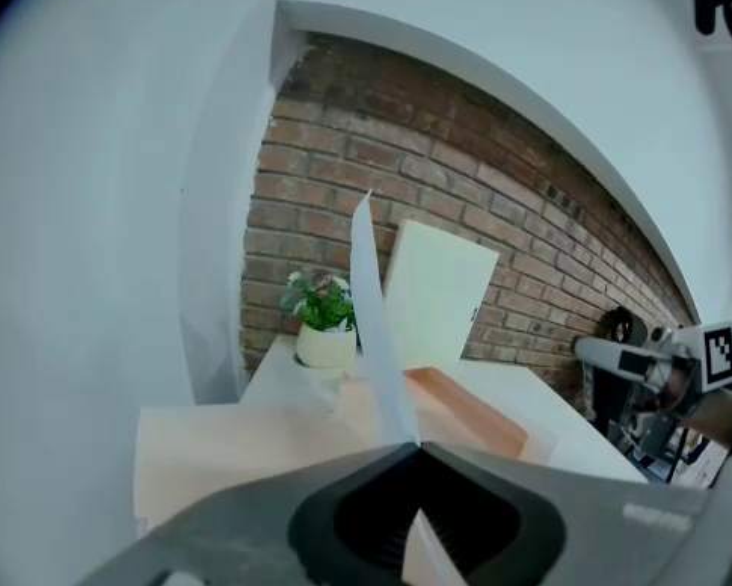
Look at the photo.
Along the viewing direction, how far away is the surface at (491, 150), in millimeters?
Approximately 469 mm.
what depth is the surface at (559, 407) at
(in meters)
0.424 m, roughly.
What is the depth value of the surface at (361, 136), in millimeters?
454 mm from the camera.
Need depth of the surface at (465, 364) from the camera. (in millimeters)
It's about 582 mm away.
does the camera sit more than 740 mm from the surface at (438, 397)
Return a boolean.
False
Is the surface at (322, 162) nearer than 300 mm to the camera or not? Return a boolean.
False
